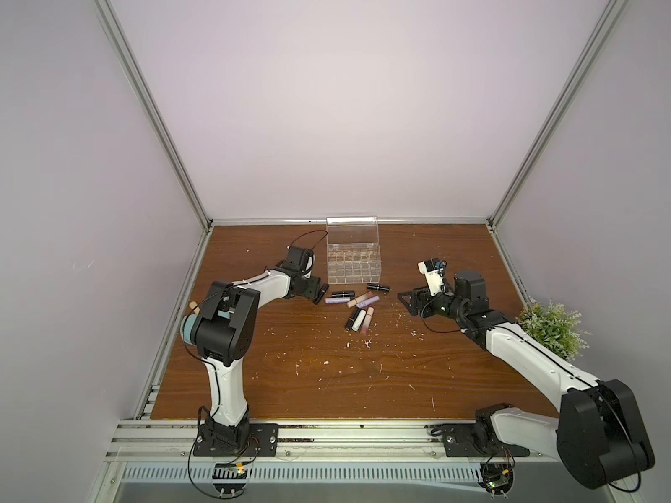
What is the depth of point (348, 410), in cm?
79.9
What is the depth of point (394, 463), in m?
0.724
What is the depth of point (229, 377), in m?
0.572
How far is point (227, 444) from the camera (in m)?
0.685
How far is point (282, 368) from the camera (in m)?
0.868
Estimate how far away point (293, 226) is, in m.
1.237
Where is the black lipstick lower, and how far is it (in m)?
(355, 310), 0.970 m
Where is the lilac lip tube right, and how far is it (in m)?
(373, 299), 0.993 m
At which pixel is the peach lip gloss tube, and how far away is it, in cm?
(352, 303), 98.2 cm
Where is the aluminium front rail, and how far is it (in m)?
(301, 441), 0.761 m
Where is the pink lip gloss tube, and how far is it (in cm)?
(368, 319), 94.5 cm
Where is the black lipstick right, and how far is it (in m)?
(370, 285), 1.032 m
